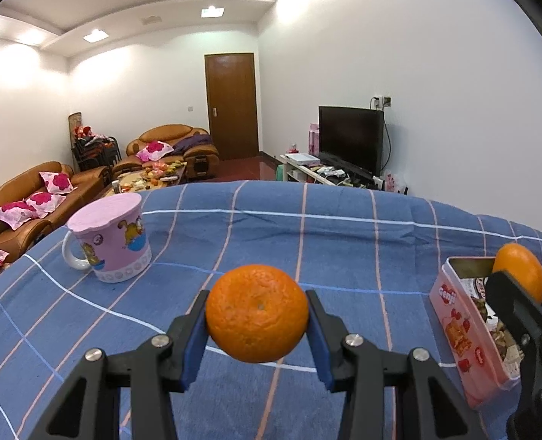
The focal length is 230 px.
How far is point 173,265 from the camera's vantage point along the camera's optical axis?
0.846ft

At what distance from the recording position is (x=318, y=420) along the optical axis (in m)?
0.11

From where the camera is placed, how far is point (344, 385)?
6.1 cm

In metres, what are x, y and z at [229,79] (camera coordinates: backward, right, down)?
(-3.615, -0.693, -2.543)

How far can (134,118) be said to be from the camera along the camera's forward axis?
10.782 ft

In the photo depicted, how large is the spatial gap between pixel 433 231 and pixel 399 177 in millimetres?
1345

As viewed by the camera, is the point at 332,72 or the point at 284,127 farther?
the point at 284,127

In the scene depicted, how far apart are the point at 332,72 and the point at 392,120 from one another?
0.89 metres

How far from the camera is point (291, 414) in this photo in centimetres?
11.3

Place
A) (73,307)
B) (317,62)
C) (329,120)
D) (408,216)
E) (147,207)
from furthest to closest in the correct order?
(317,62) > (329,120) > (147,207) > (408,216) > (73,307)

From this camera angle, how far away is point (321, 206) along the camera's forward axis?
11.14 inches

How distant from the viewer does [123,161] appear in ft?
9.20

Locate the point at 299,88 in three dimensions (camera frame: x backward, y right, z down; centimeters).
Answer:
(-250.8, 36.0, -160.4)

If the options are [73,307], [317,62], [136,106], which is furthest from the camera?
[136,106]

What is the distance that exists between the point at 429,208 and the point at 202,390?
324 mm

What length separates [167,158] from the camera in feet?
9.35

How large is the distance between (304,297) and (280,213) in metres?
0.19

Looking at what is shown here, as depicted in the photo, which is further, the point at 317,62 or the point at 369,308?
the point at 317,62

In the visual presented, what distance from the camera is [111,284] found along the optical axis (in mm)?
224

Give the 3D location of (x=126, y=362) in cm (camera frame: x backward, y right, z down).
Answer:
(-5.9, -5.0, 4.9)

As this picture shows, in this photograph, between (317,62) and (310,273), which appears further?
(317,62)

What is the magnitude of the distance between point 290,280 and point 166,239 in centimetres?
25.2

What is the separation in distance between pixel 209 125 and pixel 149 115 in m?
1.10
